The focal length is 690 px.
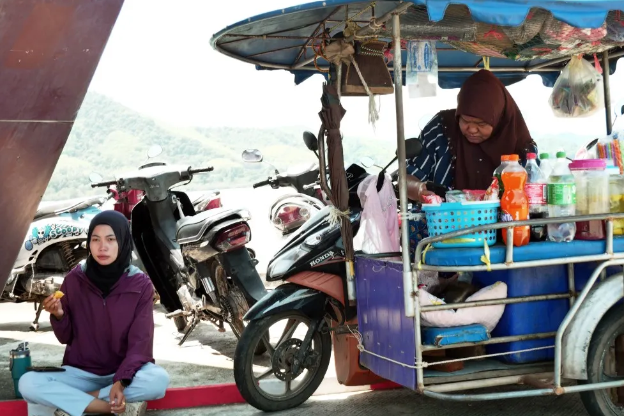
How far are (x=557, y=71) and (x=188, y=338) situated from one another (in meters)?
3.52

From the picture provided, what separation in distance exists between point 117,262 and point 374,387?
162cm

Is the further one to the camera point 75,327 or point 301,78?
point 301,78

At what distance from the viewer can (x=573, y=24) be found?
292 cm

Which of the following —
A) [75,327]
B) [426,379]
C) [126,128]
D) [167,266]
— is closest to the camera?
[426,379]

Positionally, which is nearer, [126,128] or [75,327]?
[75,327]

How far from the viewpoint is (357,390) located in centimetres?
405

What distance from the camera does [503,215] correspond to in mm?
3070

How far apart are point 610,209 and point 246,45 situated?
217 centimetres

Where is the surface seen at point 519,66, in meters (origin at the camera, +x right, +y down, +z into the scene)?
(1.45, -0.99, 4.82)

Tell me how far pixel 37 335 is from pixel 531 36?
467 centimetres

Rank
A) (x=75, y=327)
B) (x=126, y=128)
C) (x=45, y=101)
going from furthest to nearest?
1. (x=126, y=128)
2. (x=45, y=101)
3. (x=75, y=327)

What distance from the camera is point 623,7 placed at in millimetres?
2965

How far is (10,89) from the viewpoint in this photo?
4341 millimetres

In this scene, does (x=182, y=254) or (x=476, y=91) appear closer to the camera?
(x=476, y=91)

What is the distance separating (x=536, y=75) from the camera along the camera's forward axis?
4.96 meters

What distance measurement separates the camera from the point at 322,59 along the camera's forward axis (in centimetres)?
451

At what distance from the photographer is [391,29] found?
11.4 ft

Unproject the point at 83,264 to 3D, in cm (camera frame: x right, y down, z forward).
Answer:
(-125, 31, 380)

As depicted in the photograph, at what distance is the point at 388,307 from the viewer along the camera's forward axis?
10.8ft

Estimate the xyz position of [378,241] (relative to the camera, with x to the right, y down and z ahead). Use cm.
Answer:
(34, 17, 352)

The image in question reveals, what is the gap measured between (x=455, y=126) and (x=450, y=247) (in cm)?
108

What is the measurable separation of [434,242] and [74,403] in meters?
1.98
